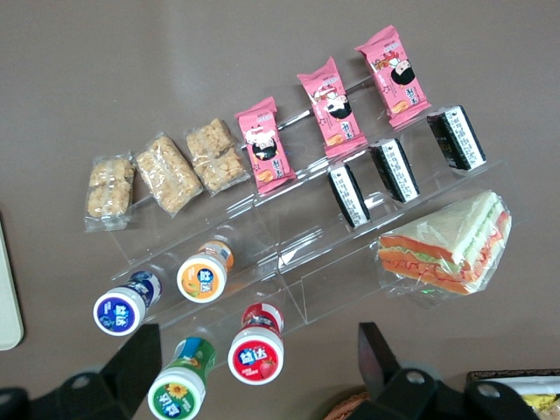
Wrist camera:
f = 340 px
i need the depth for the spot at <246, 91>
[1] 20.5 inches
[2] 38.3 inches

1

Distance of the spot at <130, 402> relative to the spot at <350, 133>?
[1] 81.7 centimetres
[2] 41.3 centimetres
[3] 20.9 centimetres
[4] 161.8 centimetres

2

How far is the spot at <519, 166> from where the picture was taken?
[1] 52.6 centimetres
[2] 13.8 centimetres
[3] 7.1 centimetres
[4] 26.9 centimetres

1

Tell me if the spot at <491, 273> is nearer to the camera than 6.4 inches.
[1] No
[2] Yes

1

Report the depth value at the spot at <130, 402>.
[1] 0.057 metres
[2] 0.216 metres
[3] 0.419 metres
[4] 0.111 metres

4

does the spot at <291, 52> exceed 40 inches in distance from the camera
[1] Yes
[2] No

2

